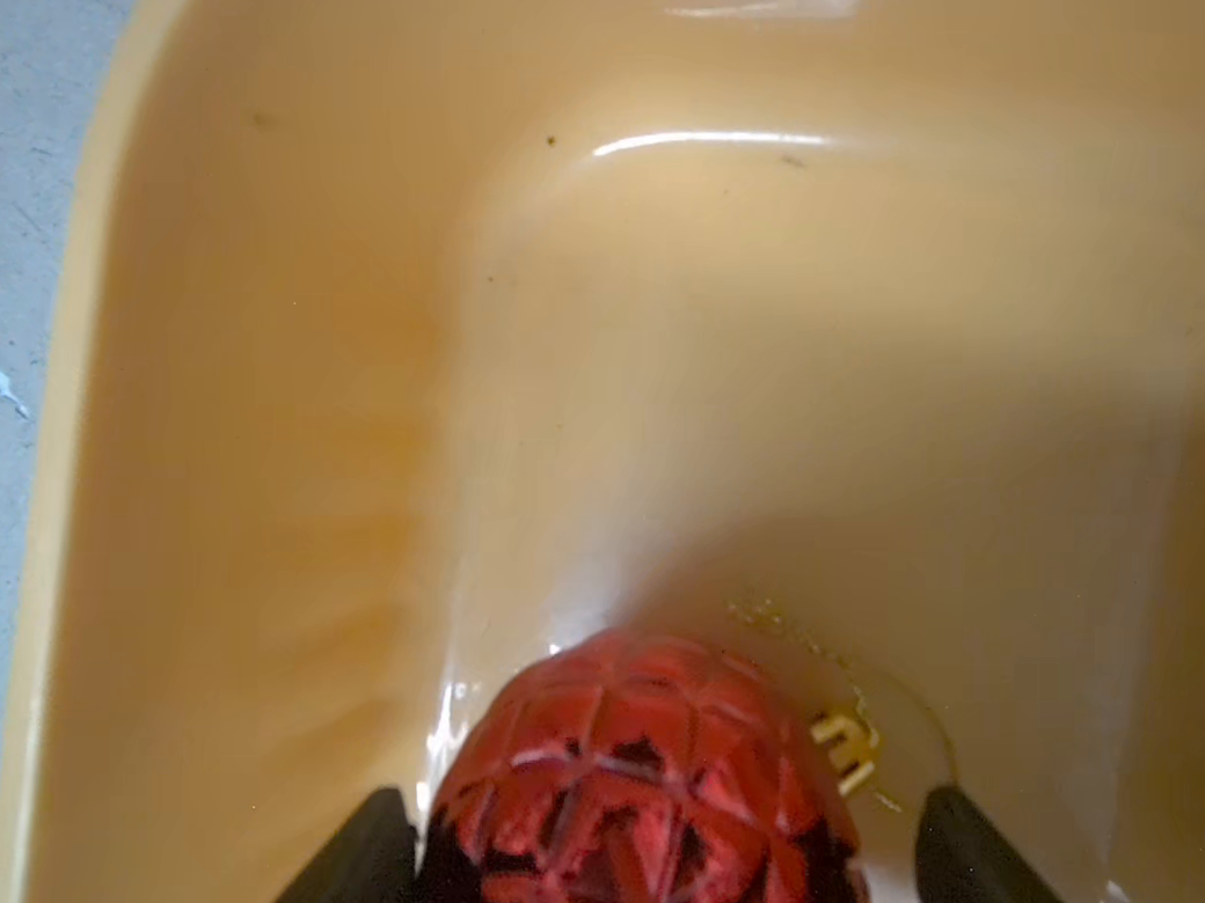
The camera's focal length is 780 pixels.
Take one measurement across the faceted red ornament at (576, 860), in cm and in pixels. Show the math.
Physical size ≈ 5.0 cm
Endpoints: (423, 860), (856, 860)
Apparent size = 856 - 423 = 433 px
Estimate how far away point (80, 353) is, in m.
0.083
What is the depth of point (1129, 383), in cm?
11.3
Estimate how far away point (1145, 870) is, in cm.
11.3
